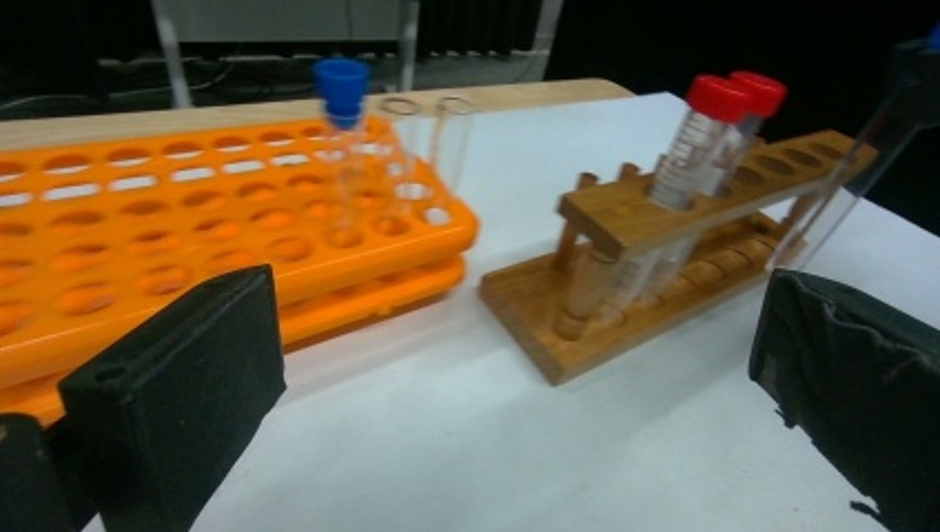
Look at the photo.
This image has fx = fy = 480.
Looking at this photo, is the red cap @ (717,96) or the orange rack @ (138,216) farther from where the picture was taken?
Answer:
the orange rack
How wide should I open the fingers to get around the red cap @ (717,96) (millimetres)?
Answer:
13 mm
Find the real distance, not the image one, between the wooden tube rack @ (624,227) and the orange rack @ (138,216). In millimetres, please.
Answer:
Roughly 199 mm.
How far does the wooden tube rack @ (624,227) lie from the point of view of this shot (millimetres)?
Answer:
It's roughly 178 mm from the lens.
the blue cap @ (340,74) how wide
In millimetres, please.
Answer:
Just about 14 mm.
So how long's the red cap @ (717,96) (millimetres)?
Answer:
I make the red cap @ (717,96) about 20 mm.
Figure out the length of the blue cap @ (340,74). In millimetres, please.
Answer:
Probably 23 mm.
